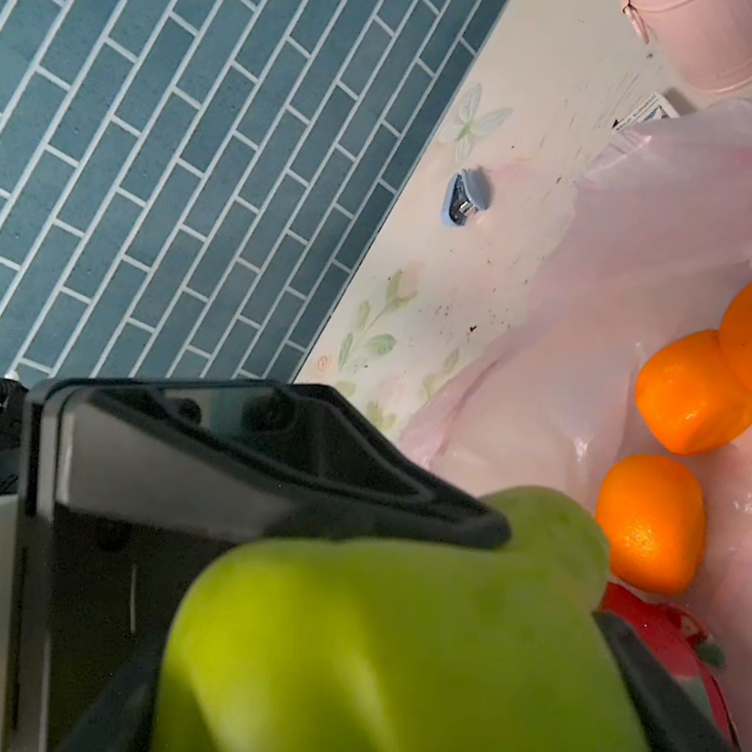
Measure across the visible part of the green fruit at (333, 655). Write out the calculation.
Real size ≈ 5.5 cm
Opposite edges: (164, 655), (610, 655)
Size in pixels = 610 - 164 = 446 px
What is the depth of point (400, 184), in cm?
88.2
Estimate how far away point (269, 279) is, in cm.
82.7
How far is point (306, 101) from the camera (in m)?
0.780
